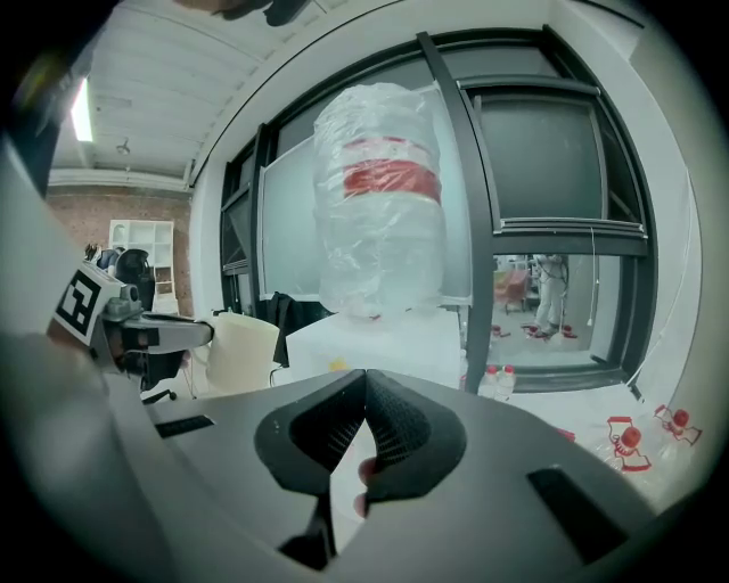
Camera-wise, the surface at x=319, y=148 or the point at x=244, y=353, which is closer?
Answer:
the point at x=244, y=353
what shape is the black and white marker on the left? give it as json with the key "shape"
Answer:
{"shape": "square"}
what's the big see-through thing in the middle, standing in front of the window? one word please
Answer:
bottle
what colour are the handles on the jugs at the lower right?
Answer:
red
